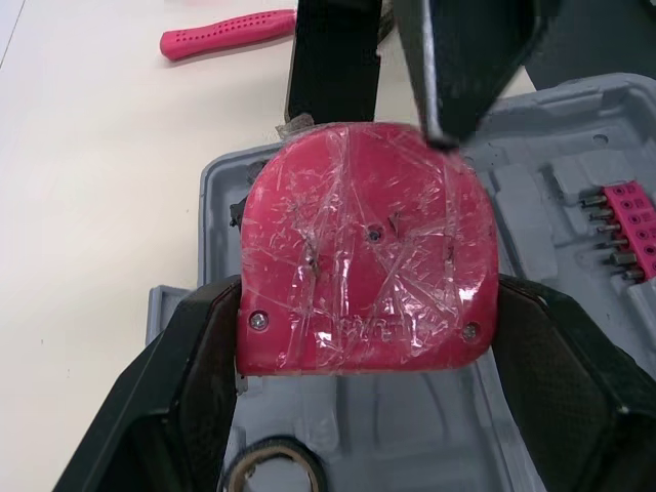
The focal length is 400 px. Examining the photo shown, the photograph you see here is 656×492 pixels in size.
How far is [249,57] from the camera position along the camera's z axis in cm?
28.9

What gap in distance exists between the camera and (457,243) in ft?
0.294

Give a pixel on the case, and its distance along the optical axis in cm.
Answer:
[584, 123], 21.1 cm

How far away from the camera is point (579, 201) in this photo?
0.623 ft

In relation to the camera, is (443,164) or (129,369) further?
(443,164)

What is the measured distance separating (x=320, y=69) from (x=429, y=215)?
69mm

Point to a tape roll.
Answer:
[272, 466]

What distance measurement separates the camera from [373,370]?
87mm

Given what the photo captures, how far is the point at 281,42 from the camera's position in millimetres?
291

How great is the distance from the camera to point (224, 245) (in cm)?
20.6

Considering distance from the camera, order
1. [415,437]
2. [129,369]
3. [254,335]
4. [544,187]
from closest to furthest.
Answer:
[129,369] < [254,335] < [415,437] < [544,187]

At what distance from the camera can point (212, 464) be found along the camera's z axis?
73mm

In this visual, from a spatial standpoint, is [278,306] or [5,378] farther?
[5,378]

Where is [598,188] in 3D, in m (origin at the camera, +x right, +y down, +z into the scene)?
(0.123, -0.028, 0.186)

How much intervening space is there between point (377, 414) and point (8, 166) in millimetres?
291

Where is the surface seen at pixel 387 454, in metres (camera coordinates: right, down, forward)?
(0.021, 0.080, 0.156)

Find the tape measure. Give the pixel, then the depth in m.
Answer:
[368, 241], 0.089 m

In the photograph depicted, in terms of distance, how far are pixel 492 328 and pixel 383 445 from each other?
9.1 cm

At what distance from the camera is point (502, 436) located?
6.02 inches

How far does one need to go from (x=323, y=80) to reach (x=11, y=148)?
270 mm
